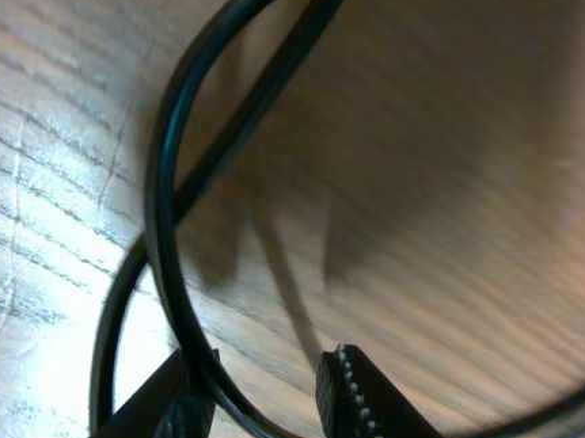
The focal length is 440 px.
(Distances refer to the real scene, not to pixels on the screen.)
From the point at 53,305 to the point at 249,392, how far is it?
0.187ft

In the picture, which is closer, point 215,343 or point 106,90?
point 106,90

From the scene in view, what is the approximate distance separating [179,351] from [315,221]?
44 millimetres

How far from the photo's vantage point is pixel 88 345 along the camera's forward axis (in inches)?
4.30

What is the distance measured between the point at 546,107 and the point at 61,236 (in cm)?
12.0

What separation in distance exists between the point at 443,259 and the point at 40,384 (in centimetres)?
11.1

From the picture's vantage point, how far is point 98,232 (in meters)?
0.100

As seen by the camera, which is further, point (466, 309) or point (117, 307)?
point (466, 309)

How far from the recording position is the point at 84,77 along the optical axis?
3.46 inches

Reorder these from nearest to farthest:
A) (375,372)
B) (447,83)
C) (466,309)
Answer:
(375,372) → (447,83) → (466,309)

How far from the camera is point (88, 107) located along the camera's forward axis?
90 millimetres

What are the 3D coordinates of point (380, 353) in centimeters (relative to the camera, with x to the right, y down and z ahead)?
(2.5, 3.8, 12.7)

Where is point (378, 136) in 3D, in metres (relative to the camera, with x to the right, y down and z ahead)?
(0.020, -0.019, 0.104)

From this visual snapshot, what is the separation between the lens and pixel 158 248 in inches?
3.97

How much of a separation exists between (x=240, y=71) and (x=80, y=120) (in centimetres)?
3.5

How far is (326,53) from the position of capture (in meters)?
0.096

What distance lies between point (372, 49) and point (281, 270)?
56 mm

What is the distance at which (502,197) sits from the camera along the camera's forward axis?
117mm

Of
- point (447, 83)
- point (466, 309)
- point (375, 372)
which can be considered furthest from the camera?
point (466, 309)

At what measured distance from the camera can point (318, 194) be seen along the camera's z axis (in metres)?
0.107

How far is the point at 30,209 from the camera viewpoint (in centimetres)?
9.5

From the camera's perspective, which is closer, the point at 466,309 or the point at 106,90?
the point at 106,90

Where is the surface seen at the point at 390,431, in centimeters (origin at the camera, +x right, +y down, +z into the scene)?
(1.4, 3.0, 6.2)
